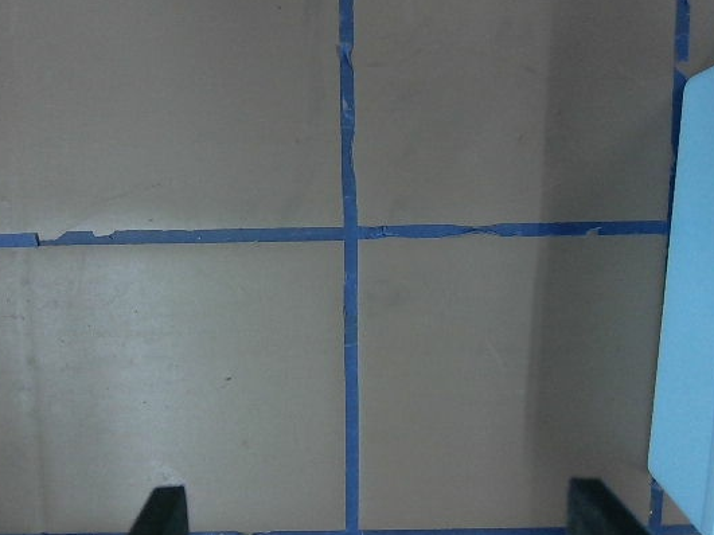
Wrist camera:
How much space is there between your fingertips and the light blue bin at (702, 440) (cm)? 33 cm.
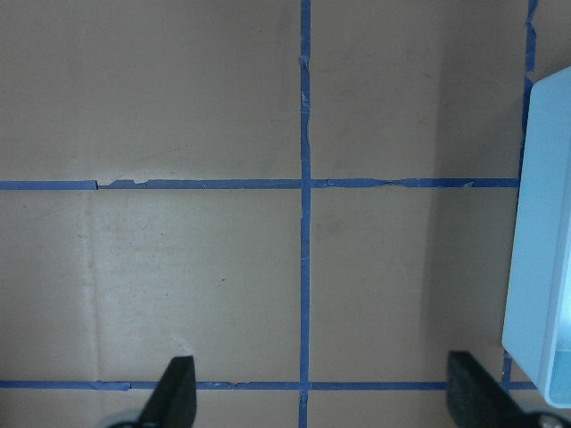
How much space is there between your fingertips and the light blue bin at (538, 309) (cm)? 33 cm.
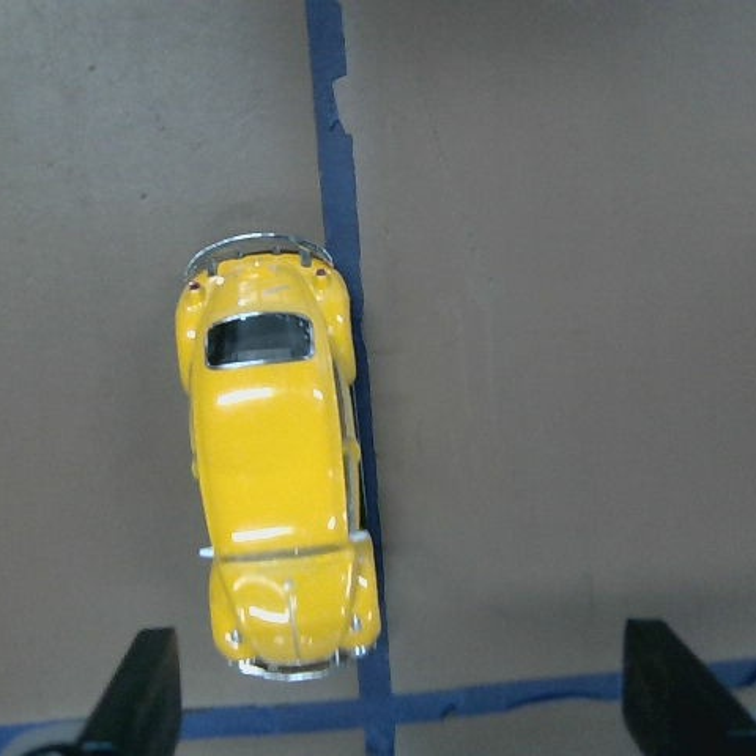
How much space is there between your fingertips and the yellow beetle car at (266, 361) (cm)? 7 cm.
